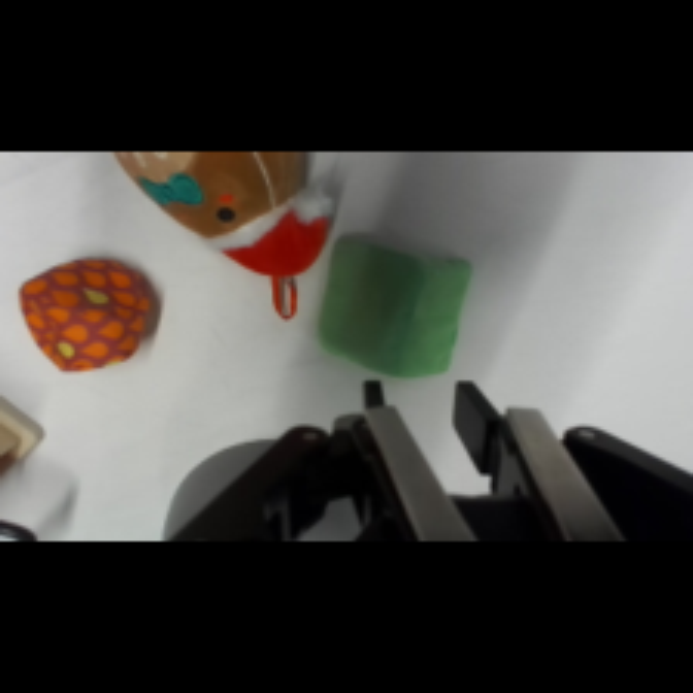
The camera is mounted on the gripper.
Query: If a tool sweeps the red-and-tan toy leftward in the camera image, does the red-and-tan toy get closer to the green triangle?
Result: no
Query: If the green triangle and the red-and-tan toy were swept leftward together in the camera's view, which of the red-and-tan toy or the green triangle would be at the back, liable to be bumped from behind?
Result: the green triangle
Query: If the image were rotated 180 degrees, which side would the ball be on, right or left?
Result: right
